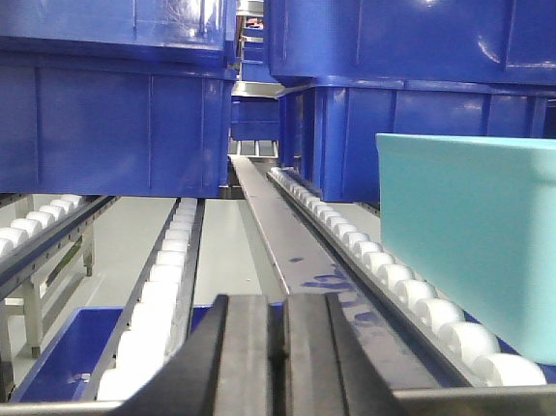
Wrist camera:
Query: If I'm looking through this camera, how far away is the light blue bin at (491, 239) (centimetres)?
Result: around 25.1 centimetres
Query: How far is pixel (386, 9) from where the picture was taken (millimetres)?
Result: around 629 millimetres
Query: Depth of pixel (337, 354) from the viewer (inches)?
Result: around 3.5 inches
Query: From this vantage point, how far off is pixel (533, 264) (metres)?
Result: around 0.241 metres
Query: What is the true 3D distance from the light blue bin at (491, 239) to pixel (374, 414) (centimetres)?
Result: around 20.3 centimetres
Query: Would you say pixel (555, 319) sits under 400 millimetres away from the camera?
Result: yes
